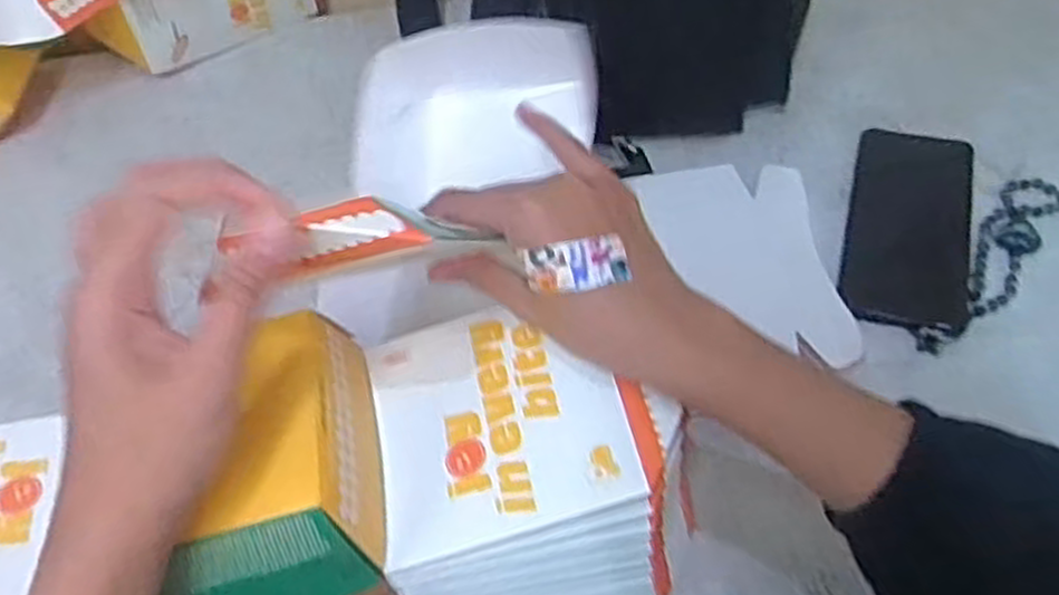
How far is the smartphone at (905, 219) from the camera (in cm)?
56.8
